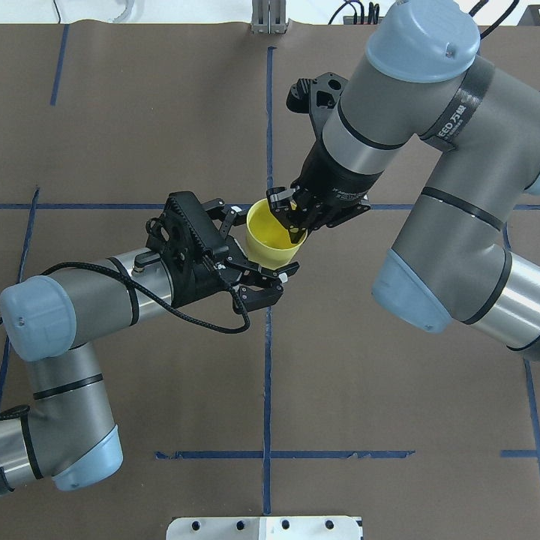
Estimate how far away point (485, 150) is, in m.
0.421
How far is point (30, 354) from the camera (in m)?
0.479
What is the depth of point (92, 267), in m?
0.516
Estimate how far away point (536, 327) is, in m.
0.438
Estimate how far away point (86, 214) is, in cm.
88.9
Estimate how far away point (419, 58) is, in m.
0.387
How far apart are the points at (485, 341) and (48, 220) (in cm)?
74.3
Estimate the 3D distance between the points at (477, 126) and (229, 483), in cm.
57.3
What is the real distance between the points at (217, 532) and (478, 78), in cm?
63.3
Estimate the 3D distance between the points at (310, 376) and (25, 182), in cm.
58.8
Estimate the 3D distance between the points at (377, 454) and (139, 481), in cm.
34.0
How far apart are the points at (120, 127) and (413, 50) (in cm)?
69.1
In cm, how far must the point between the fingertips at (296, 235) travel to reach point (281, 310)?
18.7
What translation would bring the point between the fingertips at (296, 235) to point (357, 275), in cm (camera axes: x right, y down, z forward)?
10.4, 5.4, 17.4
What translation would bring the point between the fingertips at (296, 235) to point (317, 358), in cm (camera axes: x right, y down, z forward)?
3.6, 18.0, 12.5
